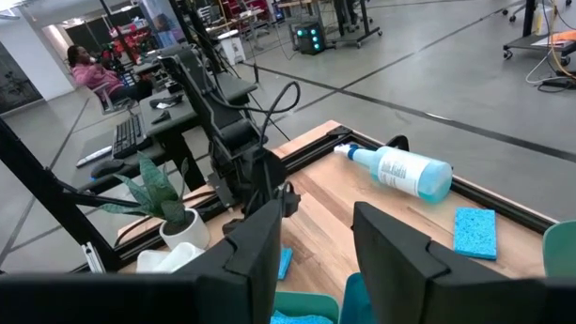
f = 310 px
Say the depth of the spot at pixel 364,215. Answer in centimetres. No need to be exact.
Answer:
Approx. 9 cm.
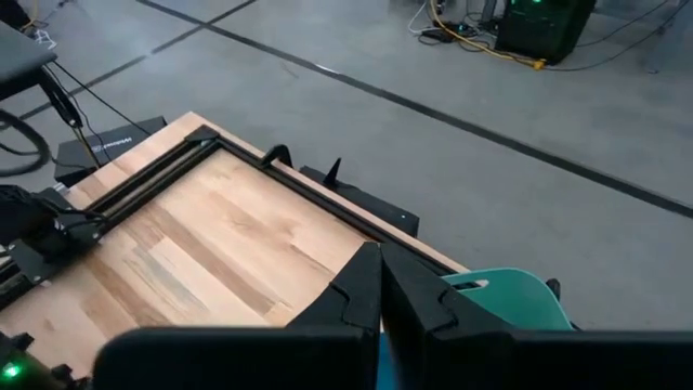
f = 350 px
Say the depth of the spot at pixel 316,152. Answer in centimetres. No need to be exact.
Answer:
Approx. 207 cm.
